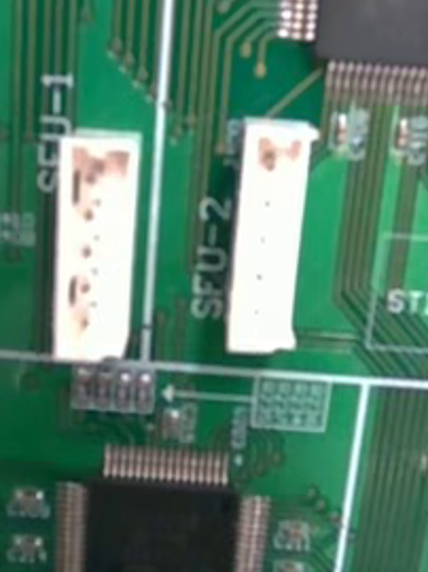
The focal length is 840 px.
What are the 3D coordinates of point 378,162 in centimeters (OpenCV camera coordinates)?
(0.9, -0.7, 4.9)

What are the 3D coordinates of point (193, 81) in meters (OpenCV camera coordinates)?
(-0.001, -0.012, 0.047)

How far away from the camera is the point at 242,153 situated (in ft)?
0.147

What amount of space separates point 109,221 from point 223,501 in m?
0.020

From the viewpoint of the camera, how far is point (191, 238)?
0.050 meters

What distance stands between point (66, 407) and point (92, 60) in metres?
0.021

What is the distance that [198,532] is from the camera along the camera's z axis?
5.4cm

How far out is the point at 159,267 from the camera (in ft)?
0.164

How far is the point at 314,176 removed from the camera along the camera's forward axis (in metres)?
0.049

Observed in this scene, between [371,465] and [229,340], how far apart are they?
1.5 centimetres

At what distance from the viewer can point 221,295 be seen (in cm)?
5.1

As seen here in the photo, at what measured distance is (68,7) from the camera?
46mm

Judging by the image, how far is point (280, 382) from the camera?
2.06 inches

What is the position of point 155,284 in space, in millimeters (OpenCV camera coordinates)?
(-4, 0, 50)

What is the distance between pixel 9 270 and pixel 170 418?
0.014 meters

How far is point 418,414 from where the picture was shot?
0.053 metres
